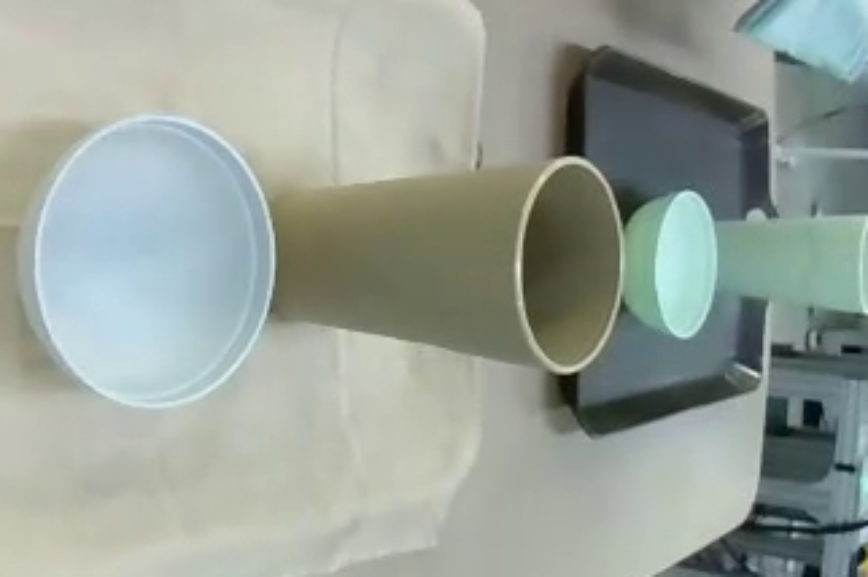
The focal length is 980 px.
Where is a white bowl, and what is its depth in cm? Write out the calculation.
Position in the image: (146, 246)
Edge pixels: (146, 117), (146, 408)
Size in pixels = 408 − 117 = 291 px
Actual size ≈ 12.1 cm
Distance = focal length × actual size ÷ size in pixels = 980 × 12.1 ÷ 291 = 40.7 cm
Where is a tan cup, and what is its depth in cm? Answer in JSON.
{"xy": [494, 262], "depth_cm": 35.9}
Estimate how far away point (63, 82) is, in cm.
39.1
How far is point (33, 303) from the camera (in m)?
0.354
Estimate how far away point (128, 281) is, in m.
0.407
